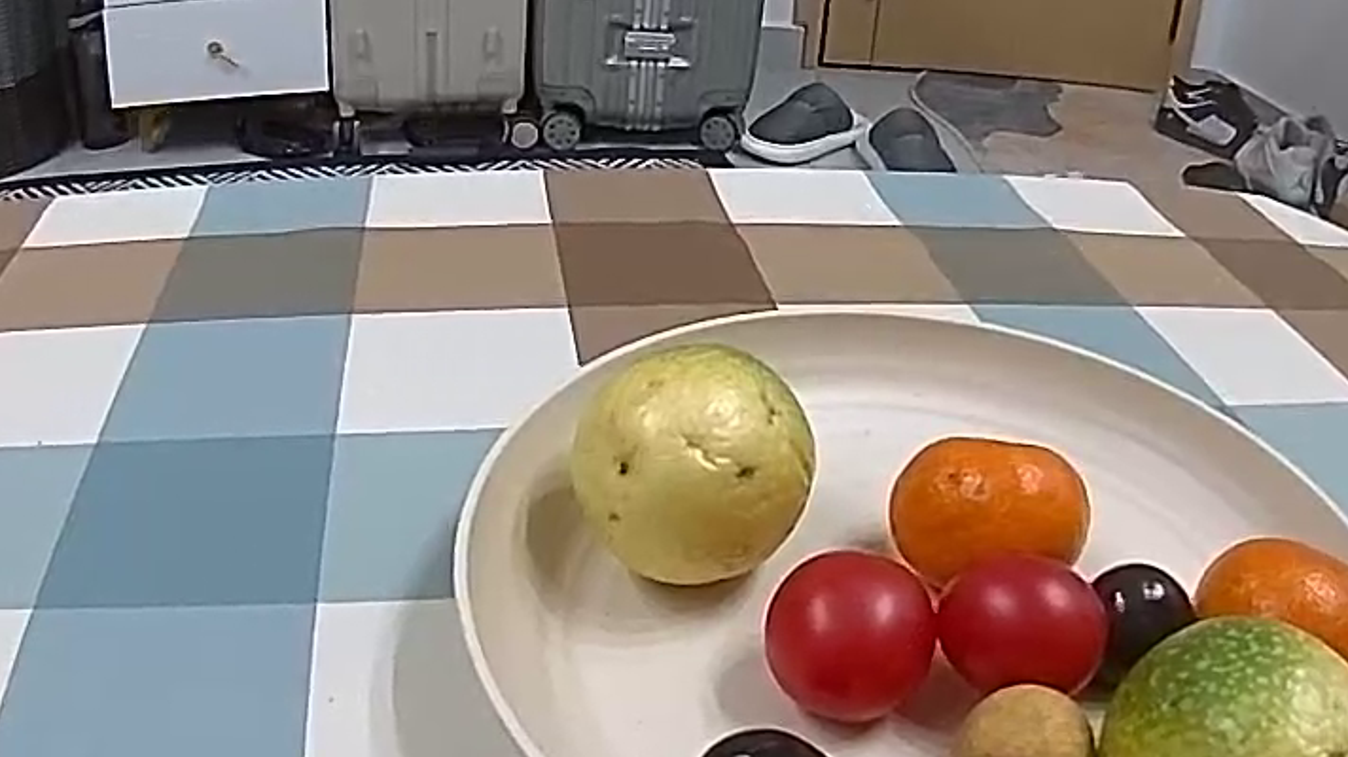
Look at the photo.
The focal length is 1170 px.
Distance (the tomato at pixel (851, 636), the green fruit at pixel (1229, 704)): 3.2 in
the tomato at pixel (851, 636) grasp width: 1.4 in
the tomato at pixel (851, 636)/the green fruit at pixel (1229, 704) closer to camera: the green fruit
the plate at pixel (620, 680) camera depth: 10.1 in
